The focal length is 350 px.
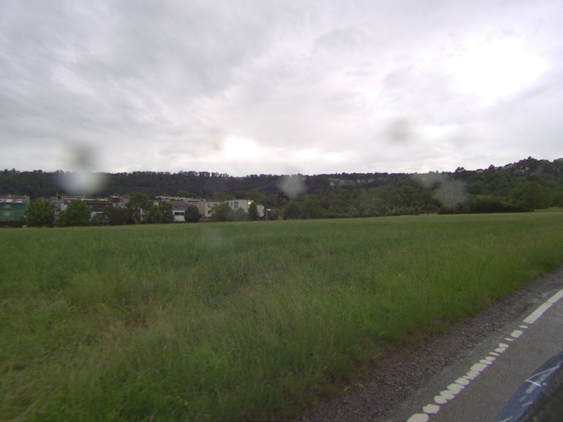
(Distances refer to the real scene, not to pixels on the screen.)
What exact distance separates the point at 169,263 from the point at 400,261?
4.94 meters

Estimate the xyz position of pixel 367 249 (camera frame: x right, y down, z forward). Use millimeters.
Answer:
(2066, 891, 8646)

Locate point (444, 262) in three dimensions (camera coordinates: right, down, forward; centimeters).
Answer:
(349, 107, 781)

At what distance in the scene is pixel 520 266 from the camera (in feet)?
27.3

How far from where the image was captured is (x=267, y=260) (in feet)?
25.0

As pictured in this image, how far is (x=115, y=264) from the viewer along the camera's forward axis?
21.0 ft

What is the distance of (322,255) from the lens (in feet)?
28.6

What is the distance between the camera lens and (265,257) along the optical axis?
843 cm

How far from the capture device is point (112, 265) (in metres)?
5.98

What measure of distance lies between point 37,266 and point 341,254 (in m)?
6.01

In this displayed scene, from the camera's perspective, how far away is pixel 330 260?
24.9 feet

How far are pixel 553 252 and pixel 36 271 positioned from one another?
1228 centimetres

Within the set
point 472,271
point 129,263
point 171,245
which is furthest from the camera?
point 171,245

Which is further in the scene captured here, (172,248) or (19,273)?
(172,248)

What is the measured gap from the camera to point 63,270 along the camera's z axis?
5790 mm

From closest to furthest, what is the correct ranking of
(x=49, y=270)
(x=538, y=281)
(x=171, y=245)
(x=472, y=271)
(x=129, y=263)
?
(x=49, y=270), (x=129, y=263), (x=472, y=271), (x=538, y=281), (x=171, y=245)

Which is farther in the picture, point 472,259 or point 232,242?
point 232,242

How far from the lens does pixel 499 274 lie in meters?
7.18

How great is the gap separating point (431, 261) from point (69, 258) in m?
7.36

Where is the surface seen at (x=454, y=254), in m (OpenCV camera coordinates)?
(4.11, 1.00, 8.70)

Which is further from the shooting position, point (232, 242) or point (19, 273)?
point (232, 242)

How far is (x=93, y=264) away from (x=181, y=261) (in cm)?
178

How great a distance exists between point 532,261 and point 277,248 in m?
6.39
